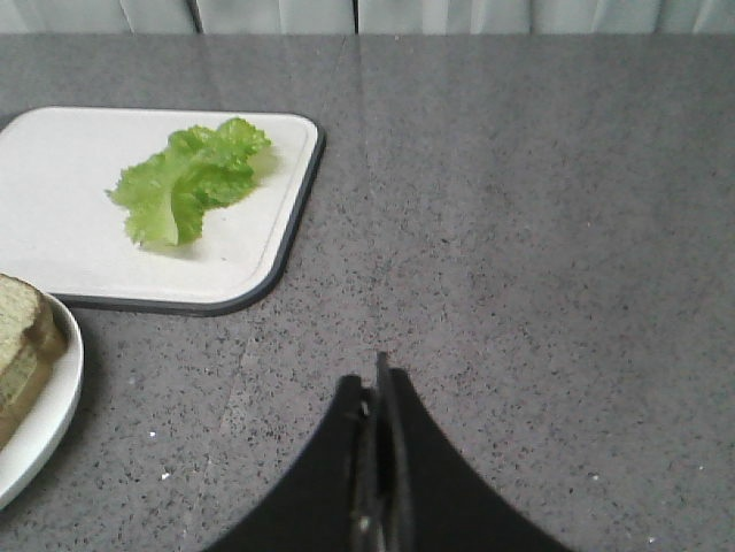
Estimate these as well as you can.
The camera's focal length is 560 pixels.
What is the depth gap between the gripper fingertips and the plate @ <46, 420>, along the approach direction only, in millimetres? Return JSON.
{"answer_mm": 170}
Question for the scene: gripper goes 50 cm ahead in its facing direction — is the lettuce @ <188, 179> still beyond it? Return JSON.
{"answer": false}
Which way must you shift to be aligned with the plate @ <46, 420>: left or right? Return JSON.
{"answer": "left"}
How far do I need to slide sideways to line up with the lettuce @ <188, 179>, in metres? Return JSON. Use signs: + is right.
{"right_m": -0.144}
